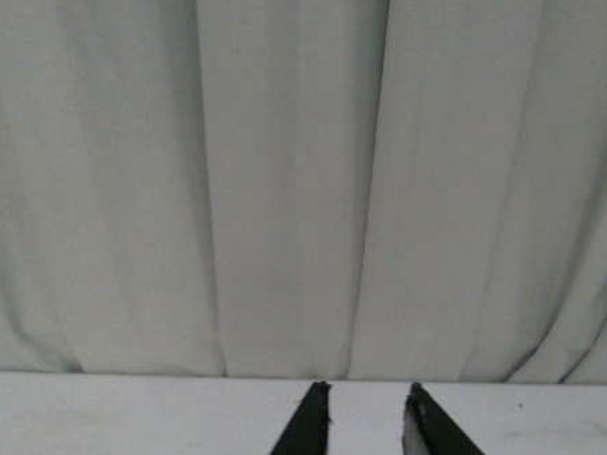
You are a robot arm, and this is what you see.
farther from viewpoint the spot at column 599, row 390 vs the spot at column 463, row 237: the spot at column 599, row 390
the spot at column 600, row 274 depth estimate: 44.7 cm
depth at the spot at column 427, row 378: 52.7 cm
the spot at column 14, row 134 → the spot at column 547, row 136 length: 37.4 cm
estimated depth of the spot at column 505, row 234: 43.1 cm
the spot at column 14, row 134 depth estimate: 38.2 cm
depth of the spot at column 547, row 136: 39.2 cm
